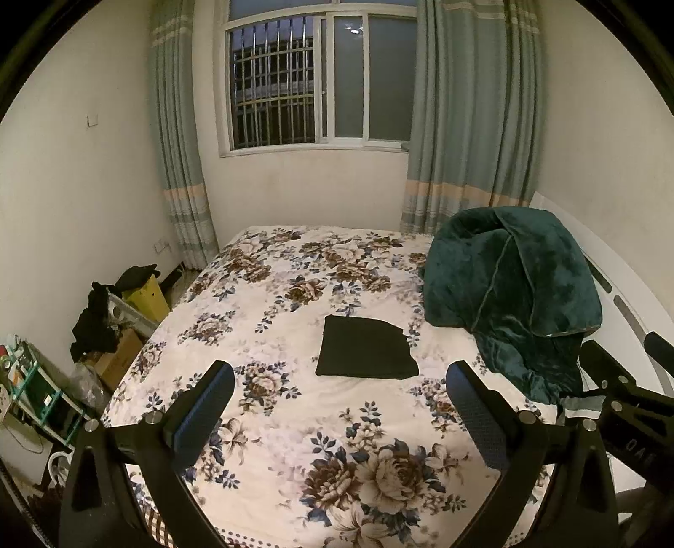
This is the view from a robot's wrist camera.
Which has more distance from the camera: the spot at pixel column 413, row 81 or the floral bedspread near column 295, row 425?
The spot at pixel column 413, row 81
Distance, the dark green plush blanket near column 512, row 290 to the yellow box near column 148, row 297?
200.4 centimetres
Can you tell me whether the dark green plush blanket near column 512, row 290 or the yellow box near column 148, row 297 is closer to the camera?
The dark green plush blanket
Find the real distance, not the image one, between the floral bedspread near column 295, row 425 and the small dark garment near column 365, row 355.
33.0 centimetres
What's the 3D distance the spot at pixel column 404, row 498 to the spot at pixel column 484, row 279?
77.7 centimetres
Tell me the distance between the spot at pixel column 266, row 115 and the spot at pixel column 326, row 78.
52.4 centimetres
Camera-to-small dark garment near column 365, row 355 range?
83.3 centimetres
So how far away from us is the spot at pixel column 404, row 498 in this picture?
46.0 centimetres
